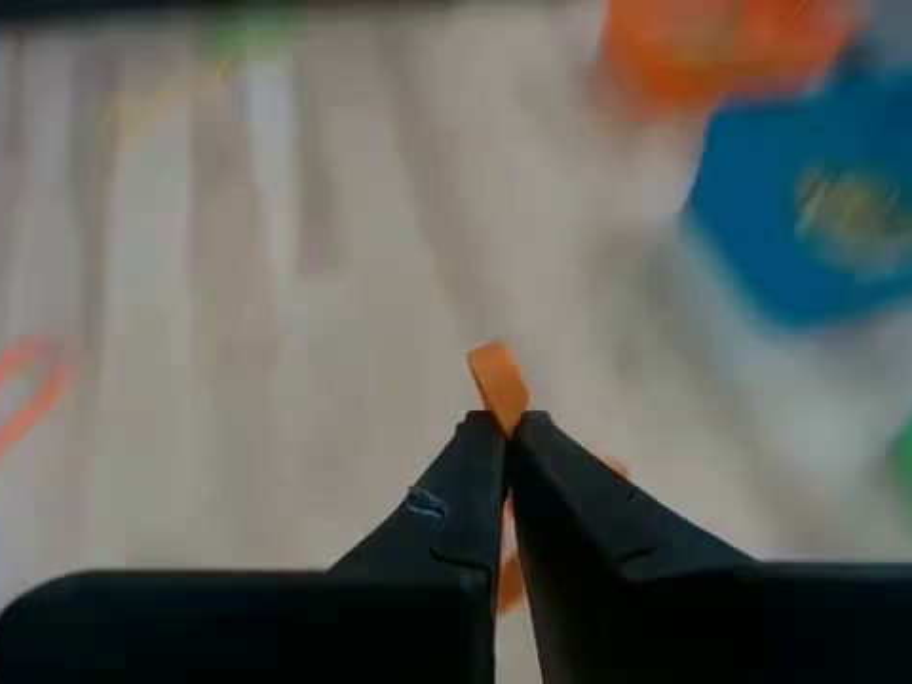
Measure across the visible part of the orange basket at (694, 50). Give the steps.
Actual size ~ 16.1 cm
Edges: (603, 55), (836, 55)
Apparent size = 836 - 603 = 233 px
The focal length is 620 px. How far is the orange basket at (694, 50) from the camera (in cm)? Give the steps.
Distance from the camera = focal length * actual size / apparent size = 620 * 16.1 / 233 = 42.8 cm
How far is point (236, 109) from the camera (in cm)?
40.7
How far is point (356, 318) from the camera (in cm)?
31.9
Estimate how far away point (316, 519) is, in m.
0.261
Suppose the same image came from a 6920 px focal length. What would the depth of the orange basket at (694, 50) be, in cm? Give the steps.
Distance from the camera = focal length * actual size / apparent size = 6920 * 16.1 / 233 = 478.2 cm
